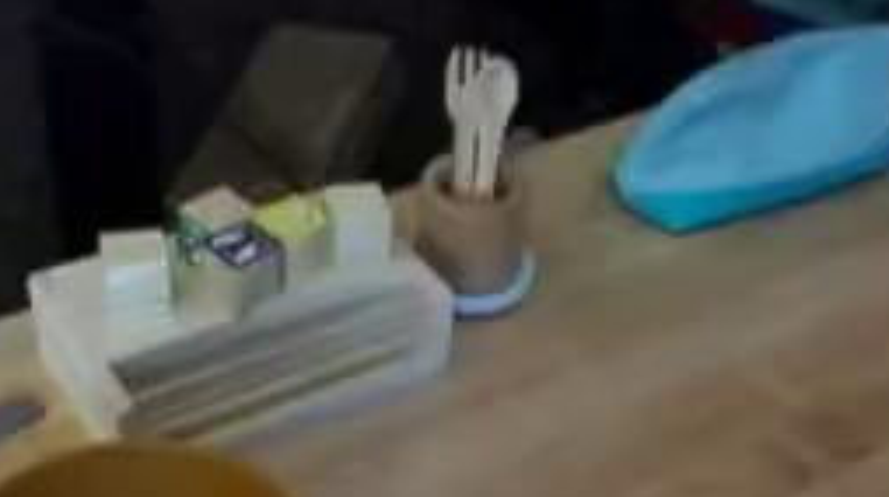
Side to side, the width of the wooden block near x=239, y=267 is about 0.046 m.
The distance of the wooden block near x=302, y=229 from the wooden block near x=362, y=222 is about 0.033 m.
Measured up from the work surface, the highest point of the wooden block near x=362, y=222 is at 0.084 m.
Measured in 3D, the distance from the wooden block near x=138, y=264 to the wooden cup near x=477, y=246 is 0.189 m.
